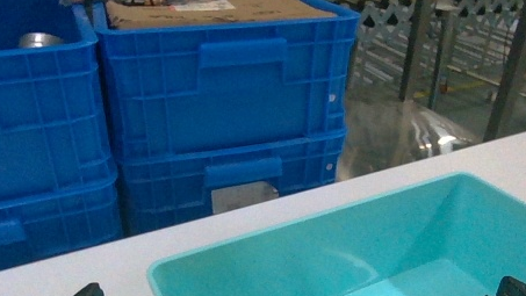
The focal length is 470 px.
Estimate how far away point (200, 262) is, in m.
0.35
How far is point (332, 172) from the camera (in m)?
0.70
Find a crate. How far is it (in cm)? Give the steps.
Location: (209, 87)
Edges: (107, 83), (348, 53)
Size in pixels = √((348 − 107)² + (83 − 53)²) = 243 px
Real size ≈ 30.6 cm
Distance = focal length × real size / size in pixels = 470 × 30.6 / 243 = 59.2 cm
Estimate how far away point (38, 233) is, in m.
0.53
